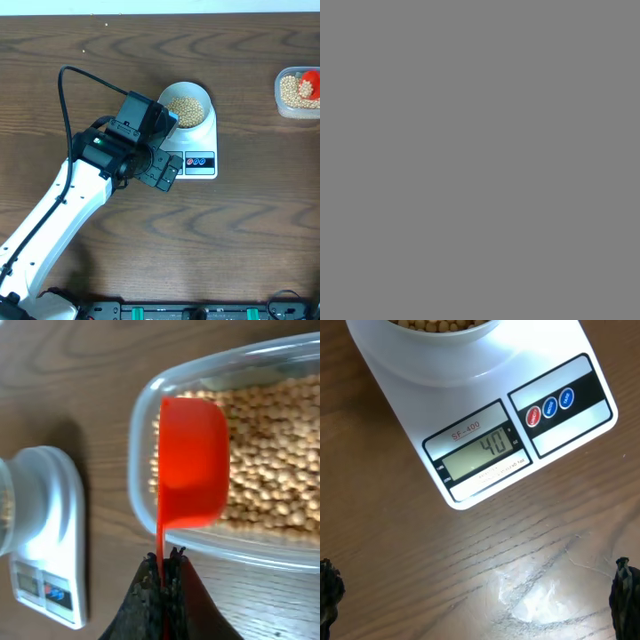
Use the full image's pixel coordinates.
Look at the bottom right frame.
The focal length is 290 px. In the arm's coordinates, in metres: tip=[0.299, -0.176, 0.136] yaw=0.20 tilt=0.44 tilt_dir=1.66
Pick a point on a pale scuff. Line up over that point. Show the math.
Pale scuff: at (534, 592)
Spot straight below the gripper: (468, 517)
Gap right in the picture ≈ 0.057 m
Gap up in the picture ≈ -0.065 m
Picture right, in the arm's axes = (cos(yaw), sin(yaw)) = (cos(0.20), sin(0.20)) = (0.980, 0.199)
Picture up, in the arm's axes = (-sin(yaw), cos(yaw)) = (-0.199, 0.980)
Move = gap right · picture right + gap up · picture up = 0.057 · (0.980, 0.199) + (-0.065) · (-0.199, 0.980) = (0.069, -0.052) m
New position = tip + move = (0.299, -0.176) + (0.069, -0.052) = (0.368, -0.228) m
Distance to move = √(0.069² + (-0.052)²) = 0.086 m
Already lined up (within 0.02 m)? 0.086 ≥ 0.02, so no
